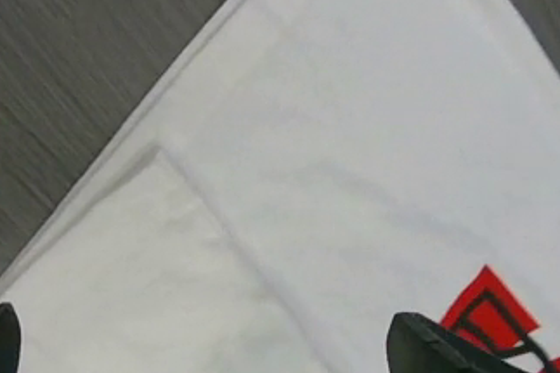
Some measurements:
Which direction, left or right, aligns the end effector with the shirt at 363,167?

Right

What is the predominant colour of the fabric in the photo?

The fabric is predominantly white.

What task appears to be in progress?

Handling or folding a piece of fabric

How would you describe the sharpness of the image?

Somewhat soft and low in detail

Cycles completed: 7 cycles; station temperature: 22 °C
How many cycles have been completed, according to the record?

According to the record, 7 cycles have been completed.

